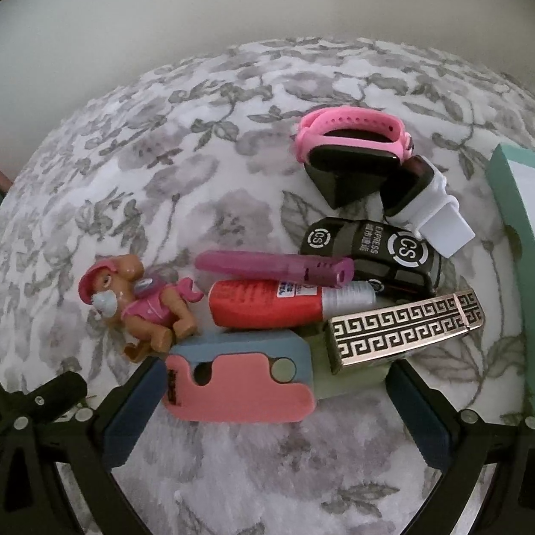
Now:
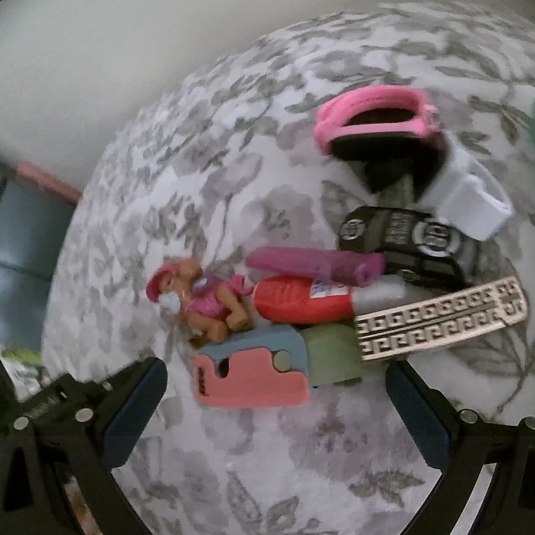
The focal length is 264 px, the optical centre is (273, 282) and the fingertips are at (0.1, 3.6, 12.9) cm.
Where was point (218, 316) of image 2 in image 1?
[163, 322]
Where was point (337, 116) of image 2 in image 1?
[319, 127]
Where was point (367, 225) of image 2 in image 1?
[333, 235]
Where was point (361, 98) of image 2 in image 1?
[342, 115]
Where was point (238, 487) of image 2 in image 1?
[191, 518]
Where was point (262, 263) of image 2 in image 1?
[217, 264]
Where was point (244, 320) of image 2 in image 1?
[193, 327]
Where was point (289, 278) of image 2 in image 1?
[249, 280]
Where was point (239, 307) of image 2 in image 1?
[188, 313]
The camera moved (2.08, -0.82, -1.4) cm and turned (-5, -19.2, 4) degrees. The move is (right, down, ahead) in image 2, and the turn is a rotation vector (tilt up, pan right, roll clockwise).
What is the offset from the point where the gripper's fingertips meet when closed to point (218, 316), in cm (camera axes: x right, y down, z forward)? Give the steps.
Same point in image 1: (163, 322)
Lens distortion: too large to triangulate
Depth ≈ 14.6 cm
Right of the camera = (x − centre x) × depth ÷ focal length = (218 − 273) × 14.6 ÷ 264 = -3.0 cm
Down from the camera = (y − centre y) × depth ÷ focal length = (316 − 282) × 14.6 ÷ 264 = 1.9 cm
Offset = (right, down, depth) − fingertips = (-3.0, 1.9, 14.6) − (0.1, 3.6, 12.9) = (-3.1, -1.7, 1.7) cm
Would closing now pinch that exact spot? no
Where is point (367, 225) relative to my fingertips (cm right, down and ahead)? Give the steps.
Same point in image 1: (333, 235)
Lens distortion: small
With the camera's turn undone = (333, 235) rotated by (5, 19.2, -4) degrees = (435, 193)
Disparity in x = 435 − 367 = 68 px
Pixels from centre = 435 − 273 = 162 px
Depth = (focal length × move right − pixels from centre × move ahead) ÷ disparity = (264 × 2.08 − 162 × (-1.4)) ÷ 68 = (549.12 − (-226.8)) ÷ 68 = 775.92 ÷ 68 = 11.4 cm
Right of the camera ≈ 4.3 cm
Down from the camera ≈ -2.6 cm
Offset = (right, down, depth) − fingertips = (4.3, -2.6, 11.4) − (0.1, 3.6, 12.9) = (4.2, -6.2, -1.5) cm
Would closing now pinch that exact spot? no
